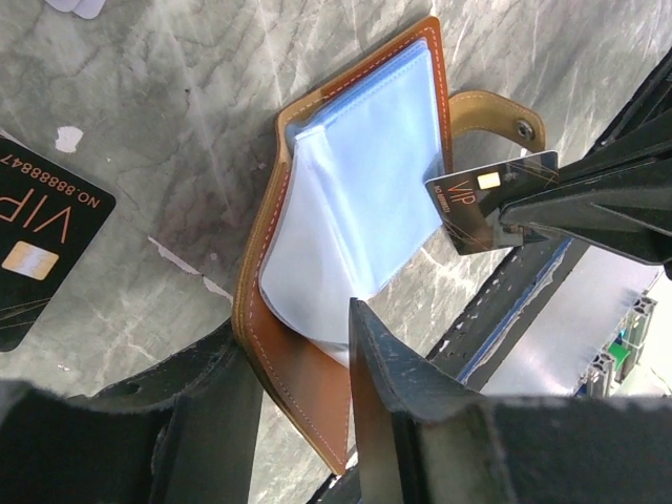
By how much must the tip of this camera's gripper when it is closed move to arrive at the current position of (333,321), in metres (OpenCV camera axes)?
(0.008, 0.009, 0.029)

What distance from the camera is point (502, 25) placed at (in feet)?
0.687

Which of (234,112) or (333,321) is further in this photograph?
(333,321)

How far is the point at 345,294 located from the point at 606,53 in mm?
244

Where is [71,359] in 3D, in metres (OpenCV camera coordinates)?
(-0.085, 0.035, 0.143)

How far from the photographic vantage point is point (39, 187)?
4.44 inches

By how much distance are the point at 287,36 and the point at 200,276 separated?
0.281 ft

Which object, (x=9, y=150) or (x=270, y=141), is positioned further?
(x=270, y=141)

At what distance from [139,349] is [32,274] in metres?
0.048

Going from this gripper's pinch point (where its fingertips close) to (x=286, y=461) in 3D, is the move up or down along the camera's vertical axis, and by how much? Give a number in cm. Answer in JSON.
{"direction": "down", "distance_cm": 10.1}

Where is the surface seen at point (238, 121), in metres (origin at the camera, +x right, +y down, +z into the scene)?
(-0.031, -0.042, 0.144)

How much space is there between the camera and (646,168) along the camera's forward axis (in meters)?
0.182

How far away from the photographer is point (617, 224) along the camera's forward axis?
212mm

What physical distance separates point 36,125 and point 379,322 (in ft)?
0.325

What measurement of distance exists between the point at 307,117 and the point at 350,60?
2.8cm

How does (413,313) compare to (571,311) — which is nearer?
(413,313)

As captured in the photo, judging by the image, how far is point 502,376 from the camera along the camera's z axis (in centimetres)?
43.5

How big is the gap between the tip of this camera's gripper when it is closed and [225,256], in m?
0.039

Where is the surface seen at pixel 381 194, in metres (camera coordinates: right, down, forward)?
(0.018, -0.023, 0.182)

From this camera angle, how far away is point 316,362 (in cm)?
16.7

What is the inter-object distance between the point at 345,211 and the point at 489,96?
9.4 centimetres

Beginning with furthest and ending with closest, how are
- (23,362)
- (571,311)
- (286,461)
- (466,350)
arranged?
(571,311)
(466,350)
(286,461)
(23,362)

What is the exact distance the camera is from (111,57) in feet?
0.372

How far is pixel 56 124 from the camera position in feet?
0.368

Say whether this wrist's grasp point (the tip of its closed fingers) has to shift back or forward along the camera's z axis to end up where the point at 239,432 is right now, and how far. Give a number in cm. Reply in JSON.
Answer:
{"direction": "back", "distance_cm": 5.7}

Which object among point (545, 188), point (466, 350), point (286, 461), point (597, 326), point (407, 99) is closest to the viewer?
point (407, 99)

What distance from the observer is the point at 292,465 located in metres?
0.263
